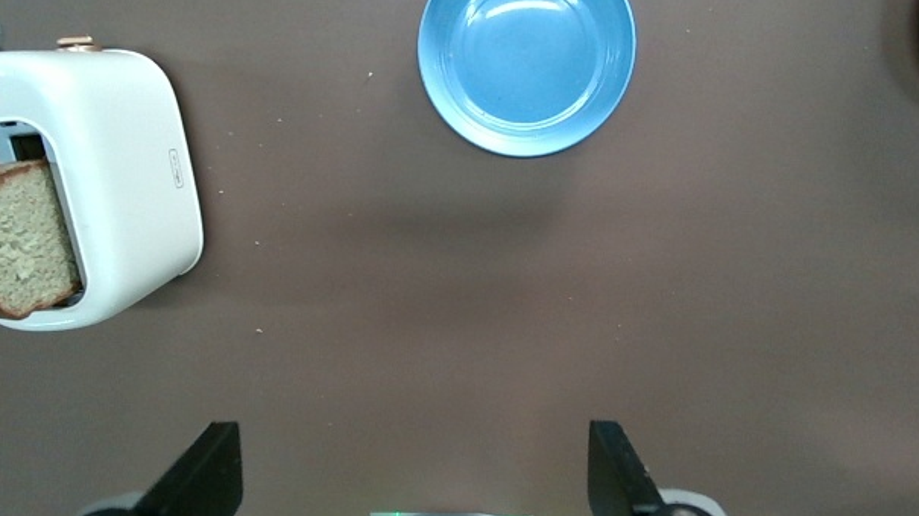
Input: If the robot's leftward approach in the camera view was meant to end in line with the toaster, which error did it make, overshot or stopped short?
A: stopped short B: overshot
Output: A
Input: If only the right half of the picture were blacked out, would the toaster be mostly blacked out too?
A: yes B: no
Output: B
